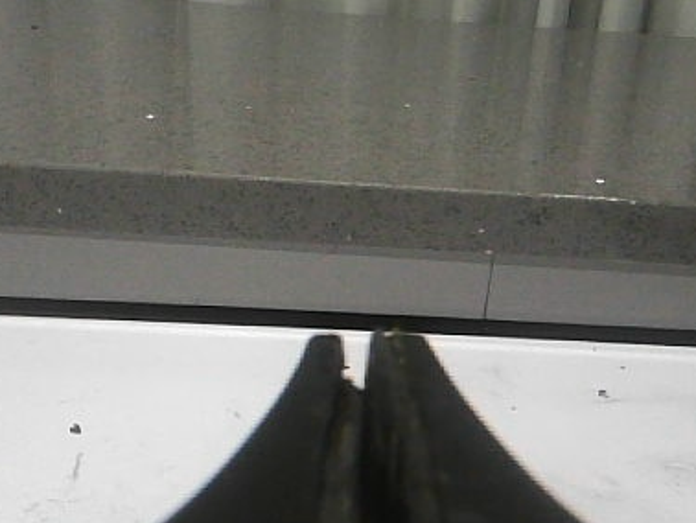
<question>How far off is point (512, 402) from point (179, 498)?
1) 19 centimetres 2) 9 centimetres</question>
<answer>1</answer>
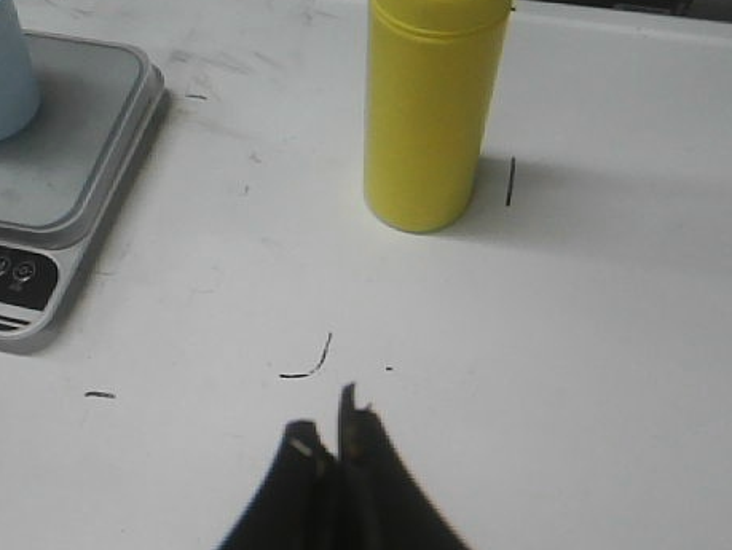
<question>How far off is point (222, 483) from point (8, 257)?
1) 17 centimetres 2) 34 centimetres 3) 8 centimetres 4) 4 centimetres</question>
<answer>1</answer>
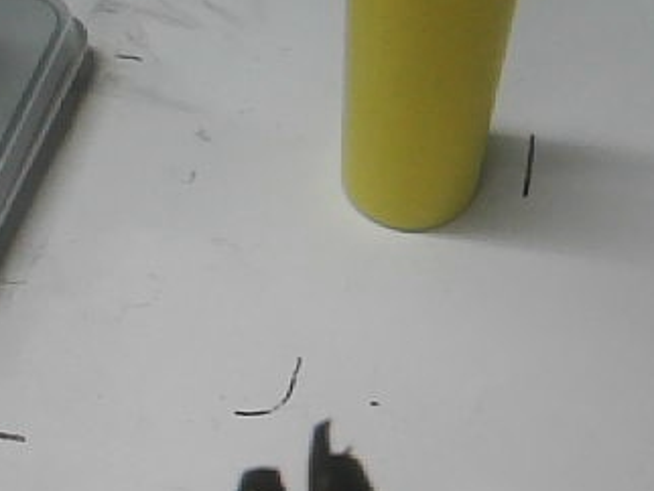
<question>How far off is point (409, 305) from point (212, 378)?
1) 4 centimetres 2) 9 centimetres</question>
<answer>2</answer>
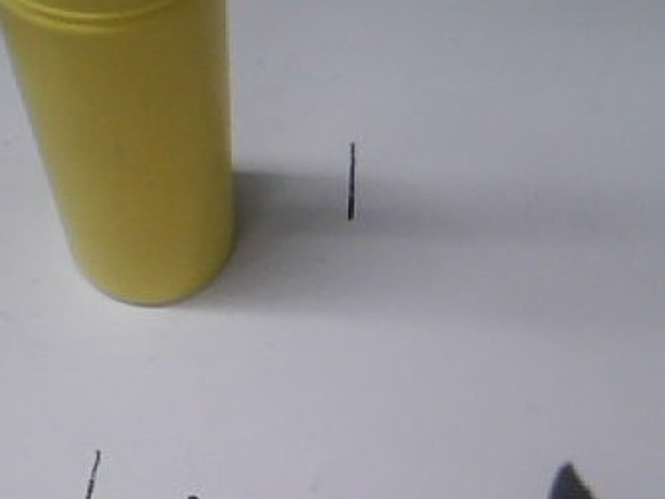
<question>How far off is point (529, 244) from point (36, 299)?
1) 13 centimetres 2) 19 centimetres</question>
<answer>2</answer>
